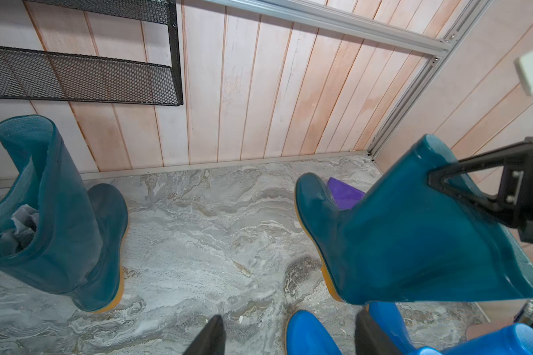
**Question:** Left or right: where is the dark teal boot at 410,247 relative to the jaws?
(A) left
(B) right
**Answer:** (B)

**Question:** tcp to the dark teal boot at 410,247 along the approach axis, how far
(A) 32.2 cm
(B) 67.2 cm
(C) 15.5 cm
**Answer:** (C)

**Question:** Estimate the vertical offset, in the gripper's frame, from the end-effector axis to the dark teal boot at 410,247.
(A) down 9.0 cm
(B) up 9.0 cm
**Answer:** (A)

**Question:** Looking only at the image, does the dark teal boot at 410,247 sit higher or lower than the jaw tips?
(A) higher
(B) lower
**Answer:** (A)

